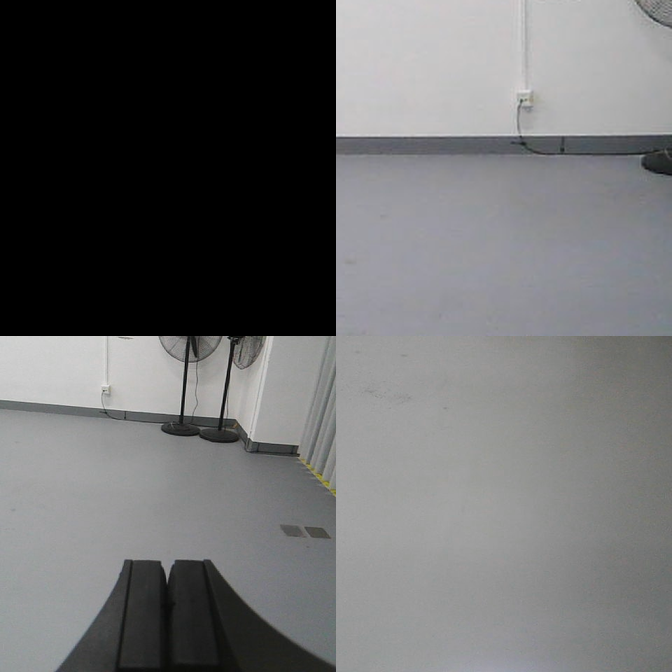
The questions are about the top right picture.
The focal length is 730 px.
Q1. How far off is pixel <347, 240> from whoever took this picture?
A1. about 2711 millimetres

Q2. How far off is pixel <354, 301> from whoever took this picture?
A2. about 2215 millimetres

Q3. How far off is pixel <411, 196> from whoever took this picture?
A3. about 3201 millimetres

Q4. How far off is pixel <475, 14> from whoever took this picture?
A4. about 3738 millimetres

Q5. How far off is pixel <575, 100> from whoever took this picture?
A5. about 3823 millimetres

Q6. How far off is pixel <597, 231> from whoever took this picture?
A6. about 2759 millimetres

